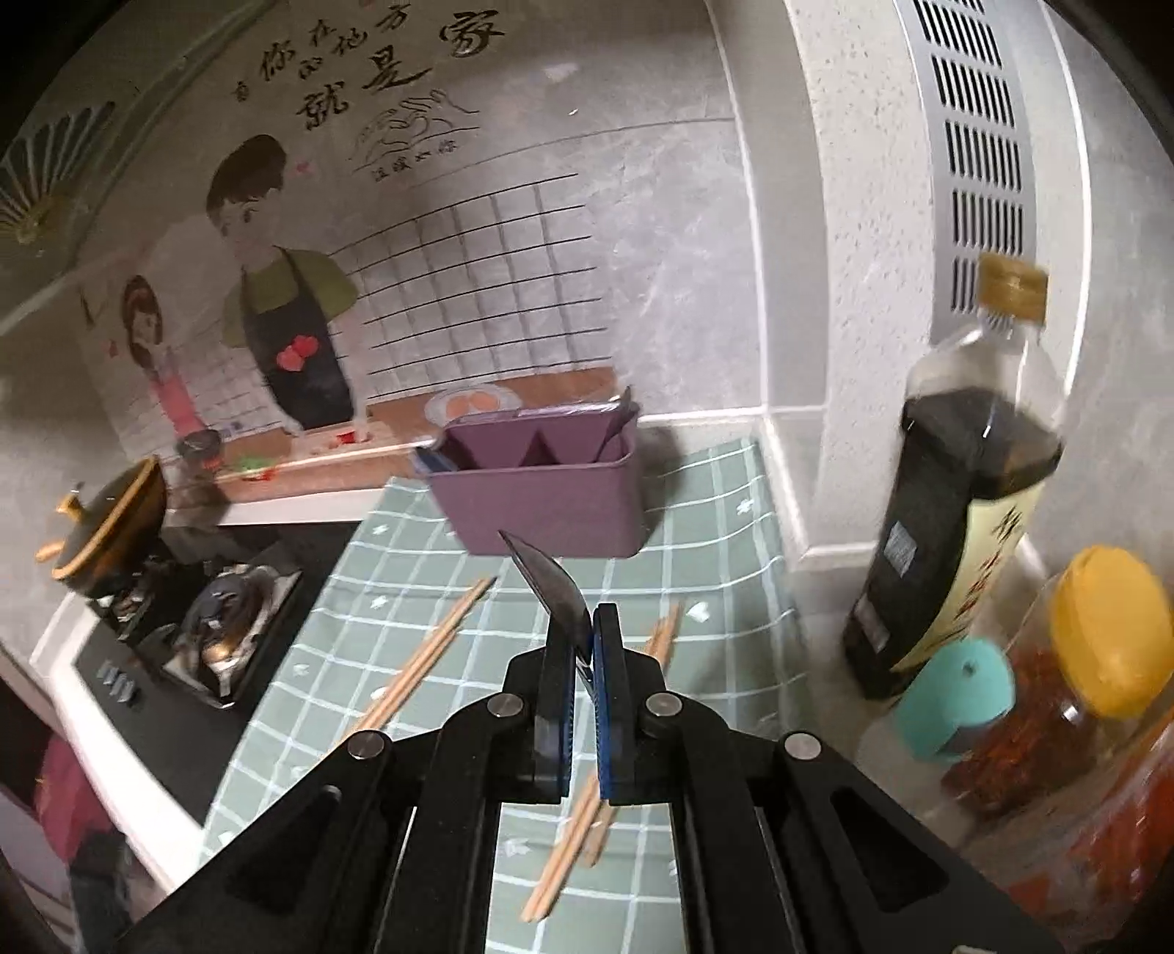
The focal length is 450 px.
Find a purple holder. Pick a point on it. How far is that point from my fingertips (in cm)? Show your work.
Where the fingertips would meet: pixel (588, 622), depth ≈ 12.9 cm
Purple holder: pixel (527, 478), depth ≈ 35.2 cm
Ahead = object depth - fingertip depth = 35.2 - 12.9 = 22.3 cm
Right of the fingertips ≈ -4.6 cm
Down from the fingertips ≈ -5.1 cm
Straight-line distance = √(ahead² + right² + down²) = √(22.3² + (-4.6)² + (-5.1)²) = 23.3 cm
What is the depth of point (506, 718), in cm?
7.4
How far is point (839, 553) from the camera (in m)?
0.276
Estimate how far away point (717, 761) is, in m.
0.063
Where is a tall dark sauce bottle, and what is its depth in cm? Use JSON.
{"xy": [968, 498], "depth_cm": 13.2}
